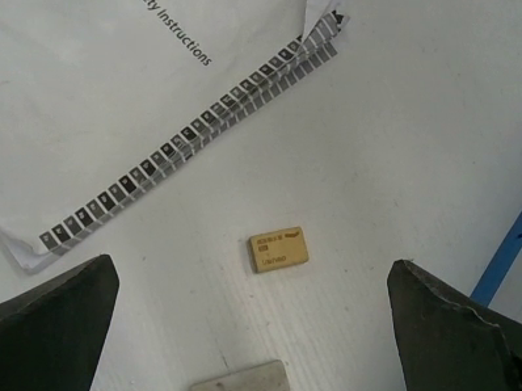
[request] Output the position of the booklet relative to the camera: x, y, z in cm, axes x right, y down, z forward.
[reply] -11.7, -9.6, 32.3
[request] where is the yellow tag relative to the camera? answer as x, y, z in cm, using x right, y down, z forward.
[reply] 0.5, 2.1, 31.0
